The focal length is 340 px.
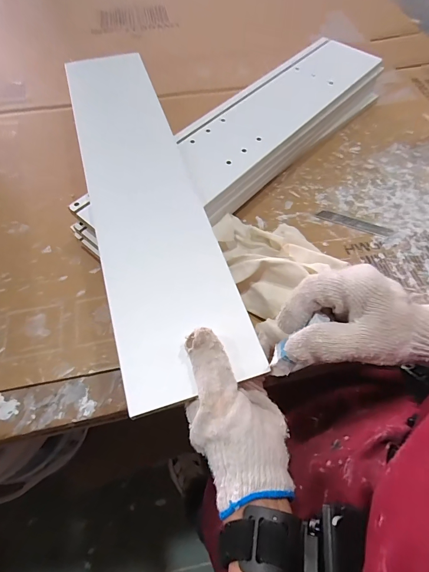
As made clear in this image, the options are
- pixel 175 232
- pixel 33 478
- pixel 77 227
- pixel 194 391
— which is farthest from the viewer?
pixel 33 478

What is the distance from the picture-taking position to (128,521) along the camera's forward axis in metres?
0.943

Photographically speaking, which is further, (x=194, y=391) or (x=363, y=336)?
(x=194, y=391)

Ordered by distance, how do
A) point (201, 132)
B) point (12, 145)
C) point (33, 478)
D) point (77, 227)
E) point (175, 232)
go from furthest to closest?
point (33, 478)
point (12, 145)
point (201, 132)
point (77, 227)
point (175, 232)

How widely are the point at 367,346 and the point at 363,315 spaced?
0.022 m

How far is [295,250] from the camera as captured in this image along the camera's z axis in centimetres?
39.1

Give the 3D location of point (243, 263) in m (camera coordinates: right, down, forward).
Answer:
(0.032, -0.025, 0.379)

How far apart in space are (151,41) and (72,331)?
0.706 metres

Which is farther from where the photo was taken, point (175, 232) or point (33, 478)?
point (33, 478)

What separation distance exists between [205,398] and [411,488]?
0.455 ft

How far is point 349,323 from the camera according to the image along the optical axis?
9.87 inches

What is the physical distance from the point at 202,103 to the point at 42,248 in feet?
1.279

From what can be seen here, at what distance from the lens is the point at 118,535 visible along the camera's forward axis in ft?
3.041

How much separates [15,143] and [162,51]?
435 mm

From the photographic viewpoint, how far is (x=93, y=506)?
951 mm

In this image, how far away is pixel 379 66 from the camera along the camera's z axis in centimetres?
57.1

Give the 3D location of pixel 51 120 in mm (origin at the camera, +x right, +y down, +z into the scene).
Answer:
(-269, -274, 560)

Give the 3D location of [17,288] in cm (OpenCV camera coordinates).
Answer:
(-23.5, 0.3, 40.4)

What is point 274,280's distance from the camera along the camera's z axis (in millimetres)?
374

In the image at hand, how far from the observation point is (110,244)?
0.355 meters

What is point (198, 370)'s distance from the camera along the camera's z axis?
27.1cm

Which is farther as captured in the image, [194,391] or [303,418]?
[303,418]

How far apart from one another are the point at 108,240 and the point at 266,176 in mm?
241
